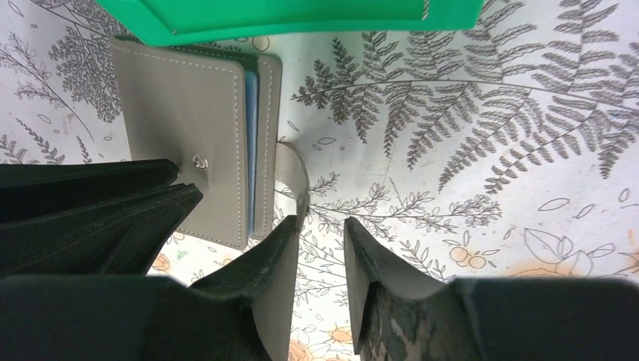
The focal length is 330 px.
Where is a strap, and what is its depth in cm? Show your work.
Pixel: (291, 174)
Edges: (277, 143), (307, 212)
Span in the image = sqrt((307 - 277)^2 + (212 - 143)^2) = 75 px
True span: about 3.9 cm
Depth = focal length * true span / span in the image = 330 * 3.9 / 75 = 17.2 cm
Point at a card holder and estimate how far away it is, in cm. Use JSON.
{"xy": [187, 94], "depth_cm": 14.7}
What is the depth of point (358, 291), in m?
0.093
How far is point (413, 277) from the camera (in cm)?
8.1
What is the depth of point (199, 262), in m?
0.221
